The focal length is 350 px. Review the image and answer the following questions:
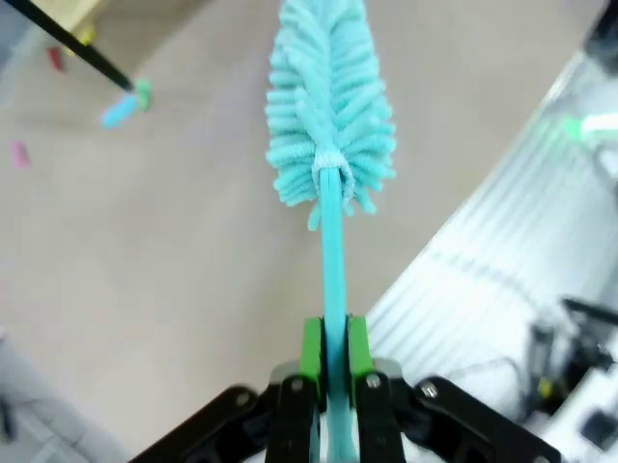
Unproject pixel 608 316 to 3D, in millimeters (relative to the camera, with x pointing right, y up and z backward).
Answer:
(418, -112, -360)

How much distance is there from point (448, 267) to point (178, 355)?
0.43 meters

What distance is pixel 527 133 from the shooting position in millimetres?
551

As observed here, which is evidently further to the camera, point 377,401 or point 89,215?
point 89,215

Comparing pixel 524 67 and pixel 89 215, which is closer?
pixel 89 215

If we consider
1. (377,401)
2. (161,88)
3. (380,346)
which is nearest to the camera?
(377,401)

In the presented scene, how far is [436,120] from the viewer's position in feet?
1.28

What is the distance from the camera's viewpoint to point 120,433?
0.39 m

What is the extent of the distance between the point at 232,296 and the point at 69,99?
33.1 cm

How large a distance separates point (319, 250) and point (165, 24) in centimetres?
33.9

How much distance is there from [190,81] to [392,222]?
285 mm

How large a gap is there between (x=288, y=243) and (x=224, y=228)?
7.3 cm

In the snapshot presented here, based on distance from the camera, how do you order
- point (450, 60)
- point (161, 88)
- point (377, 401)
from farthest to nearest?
point (450, 60) > point (161, 88) > point (377, 401)

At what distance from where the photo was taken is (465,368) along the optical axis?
0.57 meters

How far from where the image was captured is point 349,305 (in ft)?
1.31

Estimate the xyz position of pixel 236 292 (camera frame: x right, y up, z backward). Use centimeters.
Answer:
(-8.7, -6.2, -38.6)

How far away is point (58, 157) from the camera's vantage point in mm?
351

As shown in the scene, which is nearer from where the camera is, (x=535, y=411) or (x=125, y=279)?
(x=125, y=279)

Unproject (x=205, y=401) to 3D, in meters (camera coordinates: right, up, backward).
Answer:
(-0.136, -0.207, -0.395)

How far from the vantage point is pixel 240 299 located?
0.39 metres

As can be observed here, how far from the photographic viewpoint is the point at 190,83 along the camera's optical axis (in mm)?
361

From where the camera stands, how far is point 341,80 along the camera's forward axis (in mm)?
164

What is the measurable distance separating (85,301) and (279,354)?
0.25 meters
